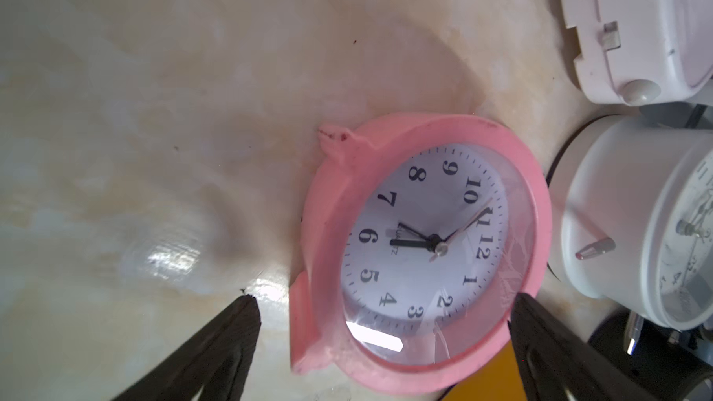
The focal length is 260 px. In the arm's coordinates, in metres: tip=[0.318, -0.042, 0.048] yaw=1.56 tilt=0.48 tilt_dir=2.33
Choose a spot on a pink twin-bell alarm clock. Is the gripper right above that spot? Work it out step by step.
Pink twin-bell alarm clock: at (424, 246)
Where the gripper would land: (354, 263)
Error right in the image: about 0.020 m
Error up in the image: about 0.018 m
Image right, in the arm's axes = (cos(yaw), sin(yaw)) = (cos(1.56), sin(1.56)) = (0.011, 1.000)
Image up, in the arm's axes = (-sin(yaw), cos(yaw)) = (-1.000, 0.011)
Move = error right * image right + error up * image up = 0.020 * (0.011, 1.000) + 0.018 * (-1.000, 0.011) = (-0.018, 0.020) m
New position = tip + move = (0.318, -0.042) + (-0.018, 0.020) = (0.300, -0.022) m
Length of the move = sqrt((-0.018)^2 + 0.020^2) = 0.027 m
Lined up (within 0.02 m)? 0.027 >= 0.02, so no
